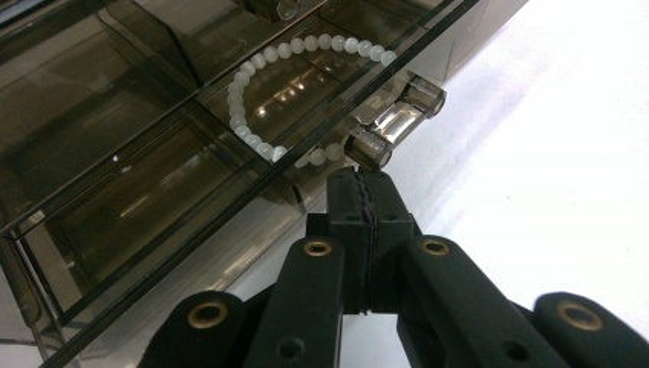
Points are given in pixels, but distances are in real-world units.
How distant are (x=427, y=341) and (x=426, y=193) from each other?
3.49 inches

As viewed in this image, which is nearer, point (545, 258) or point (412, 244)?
point (412, 244)

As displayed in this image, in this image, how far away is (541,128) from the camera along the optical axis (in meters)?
0.154

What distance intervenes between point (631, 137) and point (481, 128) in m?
0.063

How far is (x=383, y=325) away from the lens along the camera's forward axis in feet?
0.397

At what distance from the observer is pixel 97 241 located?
127mm

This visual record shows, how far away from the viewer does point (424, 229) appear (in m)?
0.136

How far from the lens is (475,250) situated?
130mm

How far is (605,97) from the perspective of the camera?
0.158m

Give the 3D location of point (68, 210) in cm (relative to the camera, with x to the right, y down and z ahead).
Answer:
(-10.6, 1.1, 13.6)

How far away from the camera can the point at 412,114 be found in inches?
3.89

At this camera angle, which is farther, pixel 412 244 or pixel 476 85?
pixel 476 85

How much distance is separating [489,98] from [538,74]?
3.1 cm

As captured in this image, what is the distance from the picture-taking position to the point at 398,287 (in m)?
0.075

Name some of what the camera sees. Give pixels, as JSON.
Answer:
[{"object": "bracelet", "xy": [253, 131]}]

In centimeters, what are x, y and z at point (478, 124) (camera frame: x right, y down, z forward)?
(7.3, -2.8, 15.8)

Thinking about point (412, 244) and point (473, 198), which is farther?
point (473, 198)

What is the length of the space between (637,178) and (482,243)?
0.072 metres
